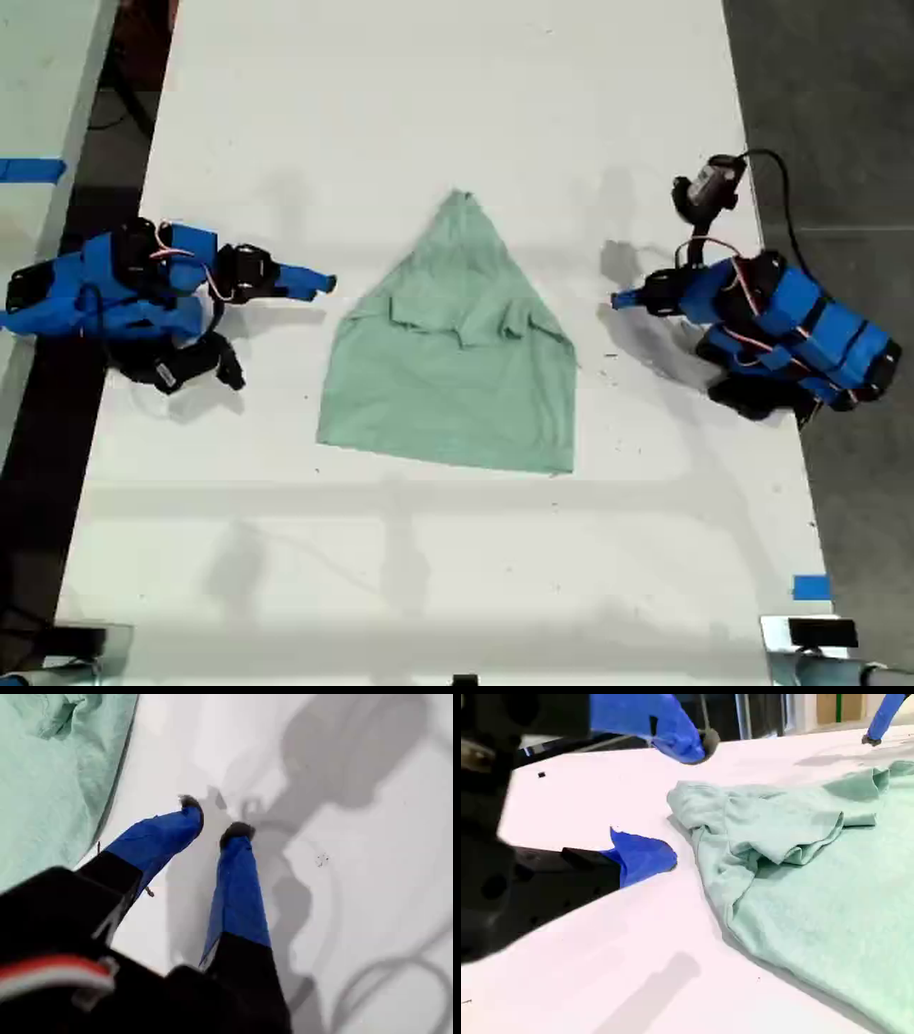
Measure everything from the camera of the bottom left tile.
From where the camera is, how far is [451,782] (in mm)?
129
